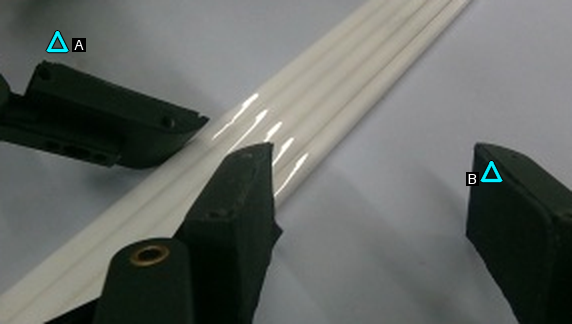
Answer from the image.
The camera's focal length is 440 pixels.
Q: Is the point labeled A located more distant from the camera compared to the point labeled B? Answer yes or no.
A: Yes.
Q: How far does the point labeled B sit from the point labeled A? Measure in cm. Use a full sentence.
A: The point labeled A and the point labeled B are 15.3 cm apart.
